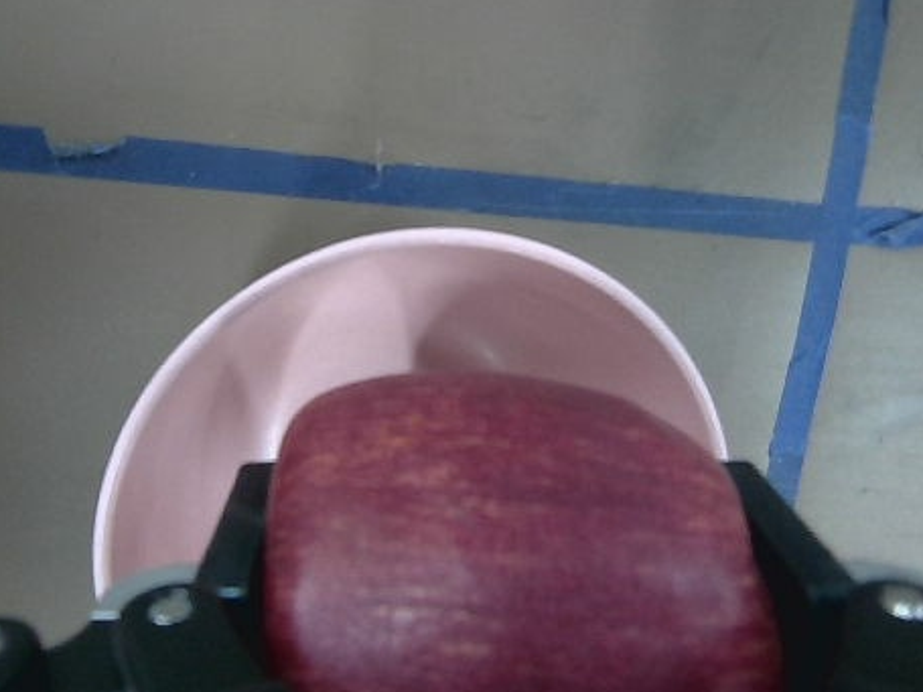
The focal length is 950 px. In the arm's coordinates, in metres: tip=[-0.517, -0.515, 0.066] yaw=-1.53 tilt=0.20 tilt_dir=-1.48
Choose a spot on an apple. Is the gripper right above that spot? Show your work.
Apple: at (514, 583)
Spot straight below the gripper: (496, 511)
Error right in the picture ≈ -0.009 m
Error up in the picture ≈ 0.011 m (as if seen from straight overhead; perspective puts the point's pixel below the landing spot)
Picture right, in the arm's axes = (cos(yaw), sin(yaw)) = (cos(-1.53), sin(-1.53)) = (0.041, -0.999)
Picture up, in the arm's axes = (-sin(yaw), cos(yaw)) = (0.999, 0.041)
Move = error right · picture right + error up · picture up = -0.009 · (0.041, -0.999) + 0.011 · (0.999, 0.041) = (0.011, 0.009) m
Goal = tip + move = (-0.517, -0.515) + (0.011, 0.009) = (-0.506, -0.506) m
Distance to move = √(0.011² + 0.009²) = 0.014 m
Lined up (within 0.02 m)? 0.014 < 0.02, so yes
